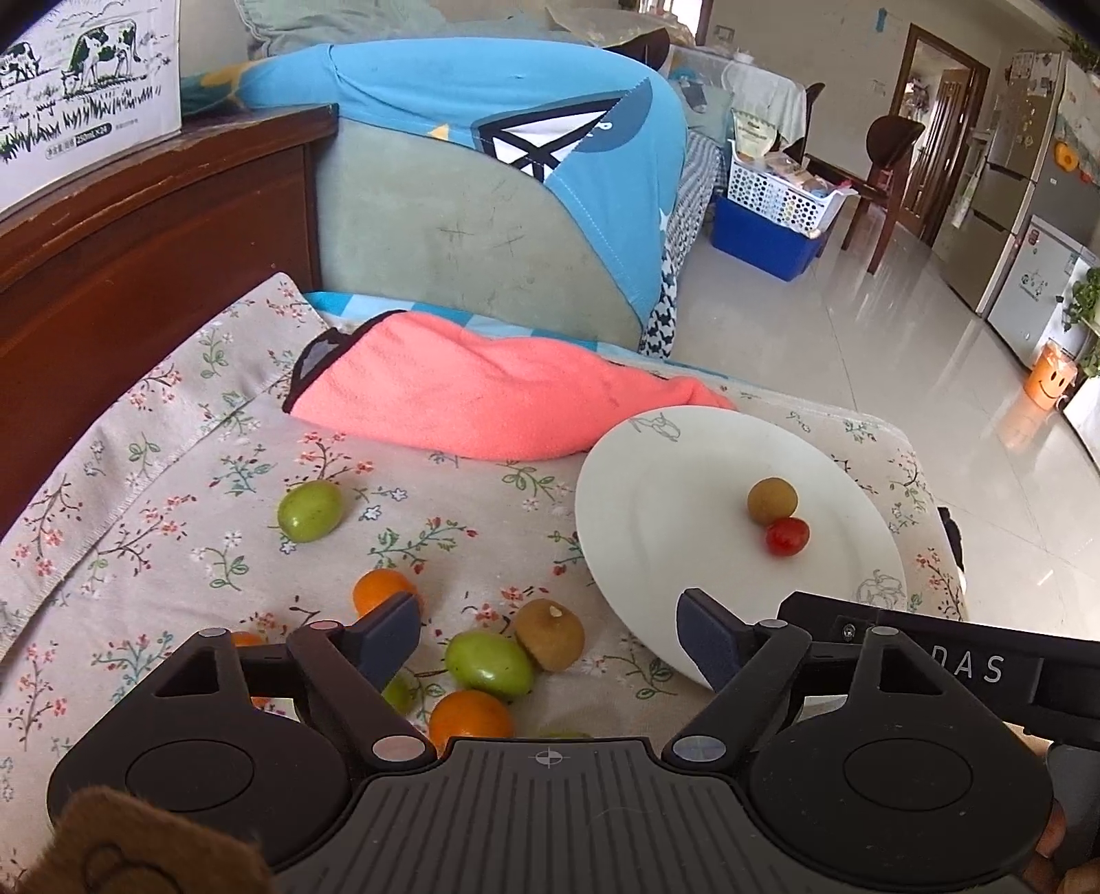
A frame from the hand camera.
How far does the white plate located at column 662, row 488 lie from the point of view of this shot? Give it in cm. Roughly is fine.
29

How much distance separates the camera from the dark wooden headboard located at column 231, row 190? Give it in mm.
288

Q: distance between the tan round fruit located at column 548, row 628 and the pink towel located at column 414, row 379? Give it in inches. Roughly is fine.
7

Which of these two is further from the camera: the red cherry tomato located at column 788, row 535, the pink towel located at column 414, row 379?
pink towel

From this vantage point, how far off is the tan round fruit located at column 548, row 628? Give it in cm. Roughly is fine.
20

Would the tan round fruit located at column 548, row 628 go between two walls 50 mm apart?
Yes

